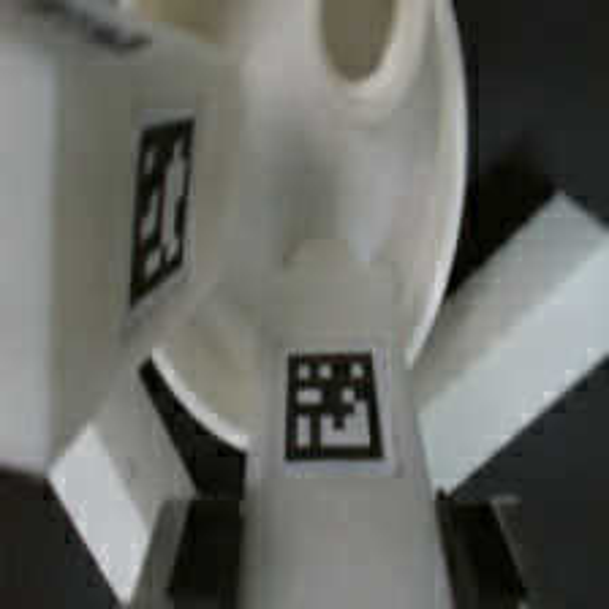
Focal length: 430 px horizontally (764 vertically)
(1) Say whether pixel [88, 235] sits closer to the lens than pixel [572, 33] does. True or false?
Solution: true
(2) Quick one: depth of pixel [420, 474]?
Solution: About 2.9 inches.
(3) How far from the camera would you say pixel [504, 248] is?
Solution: That's 5.8 inches.
